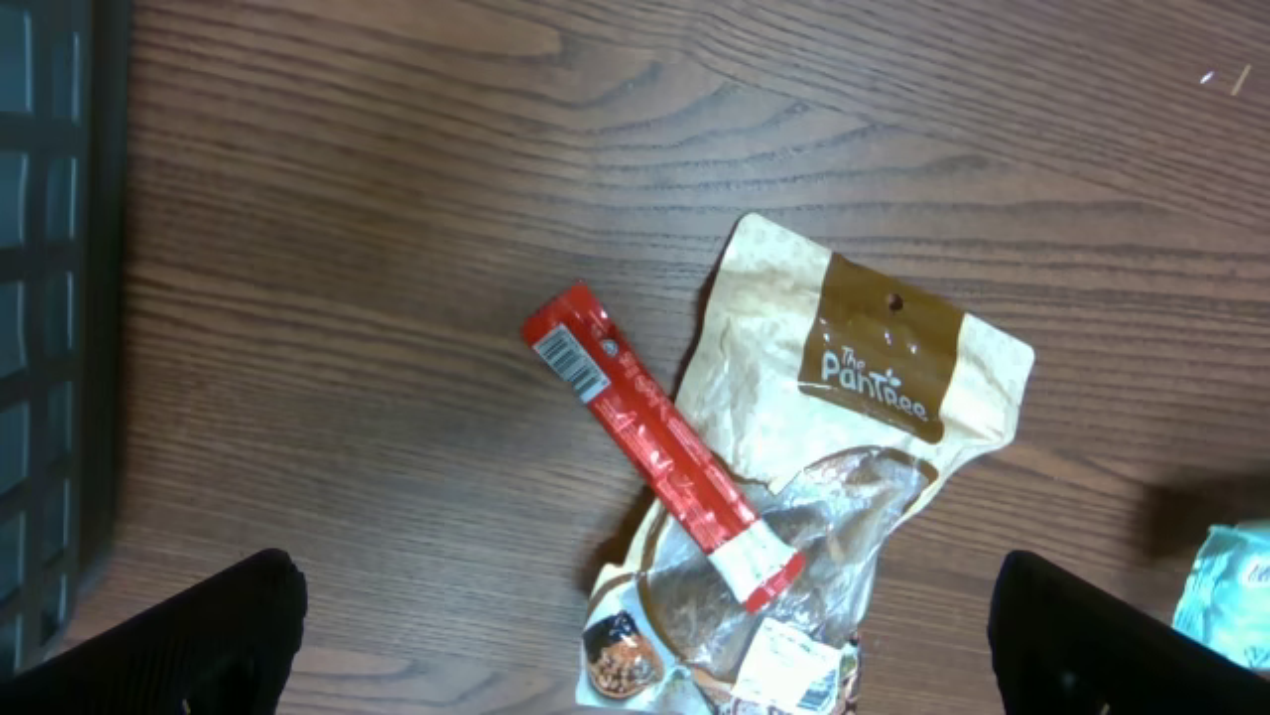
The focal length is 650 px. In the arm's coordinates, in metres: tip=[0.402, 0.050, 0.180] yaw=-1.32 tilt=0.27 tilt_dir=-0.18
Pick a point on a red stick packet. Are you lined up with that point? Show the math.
Red stick packet: pixel (570, 334)
Going straight down, the gripper lands at: (586, 350)
Error right in the image: about -0.007 m
Error up in the image: about 0.007 m
Image right, in the arm's axes = (cos(yaw), sin(yaw)) = (cos(-1.32), sin(-1.32)) = (0.248, -0.969)
Image up, in the arm's axes = (-sin(yaw), cos(yaw)) = (0.969, 0.248)
Move = error right * image right + error up * image up = -0.007 * (0.248, -0.969) + 0.007 * (0.969, 0.248) = (0.005, 0.009) m
Goal = tip + move = (0.402, 0.050) + (0.005, 0.009) = (0.407, 0.059) m
Distance to move = sqrt(0.005^2 + 0.009^2) = 0.010 m
Lined up (within 0.02 m)? 0.010 < 0.02, so yes
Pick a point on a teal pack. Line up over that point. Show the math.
Teal pack: pixel (1223, 606)
Going straight down, the gripper lands at: (586, 350)
Error right in the image: about 0.304 m
Error up in the image: about -0.124 m
Image right, in the arm's axes = (cos(yaw), sin(yaw)) = (cos(-1.32), sin(-1.32)) = (0.248, -0.969)
Image up, in the arm's axes = (-sin(yaw), cos(yaw)) = (0.969, 0.248)
Move = error right * image right + error up * image up = 0.304 * (0.248, -0.969) + (-0.124) * (0.969, 0.248) = (-0.045, -0.325) m
Goal = tip + move = (0.402, 0.050) + (-0.045, -0.325) = (0.357, -0.275) m
Distance to move = sqrt((-0.045)^2 + (-0.325)^2) = 0.328 m
Lined up before moving (within 0.02 m)? 0.328 >= 0.02, so no
